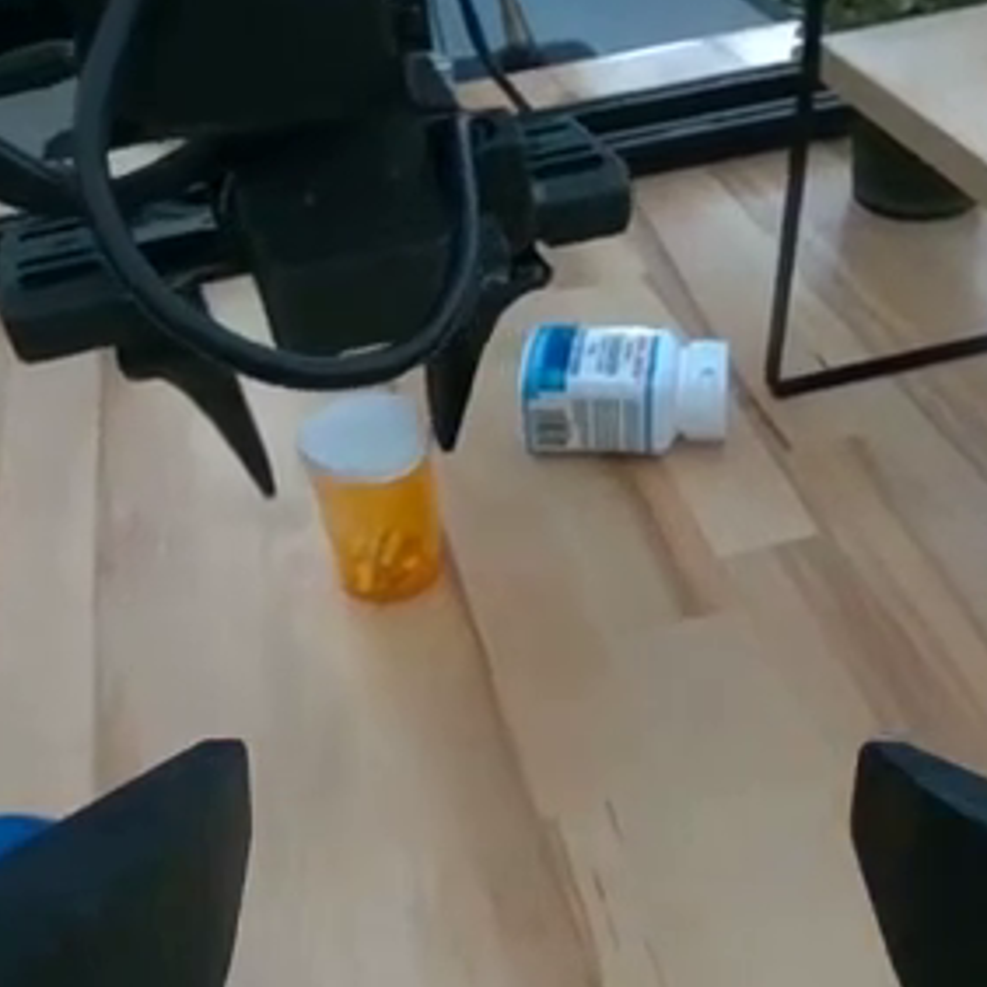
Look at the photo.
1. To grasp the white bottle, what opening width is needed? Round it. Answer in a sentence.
It's about 5 centimeters across.
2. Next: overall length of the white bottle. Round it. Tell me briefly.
Estimated 8 centimeters.
